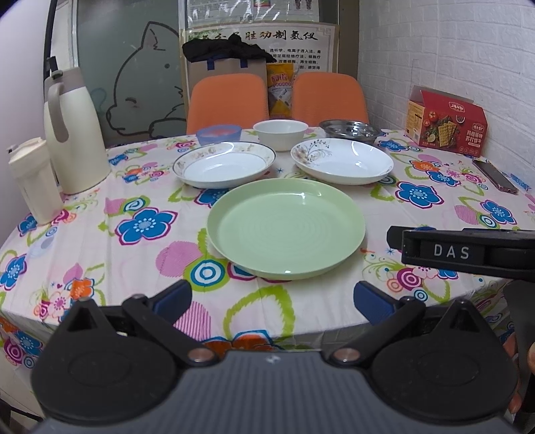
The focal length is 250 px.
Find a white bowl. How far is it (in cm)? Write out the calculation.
Position in the image: (279, 134)
Endpoints: (258, 136), (304, 134)
Size in the image = √((304 - 258)² + (136 - 134)²) = 46 px
Physical size ≈ 8.9 cm
Distance = focal length × physical size / size in the image = 250 × 8.9 / 46 = 48.4 cm
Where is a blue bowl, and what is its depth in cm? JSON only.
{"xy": [227, 136], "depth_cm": 46.2}
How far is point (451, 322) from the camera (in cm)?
6.7
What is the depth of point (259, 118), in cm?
96.7
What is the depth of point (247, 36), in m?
1.15
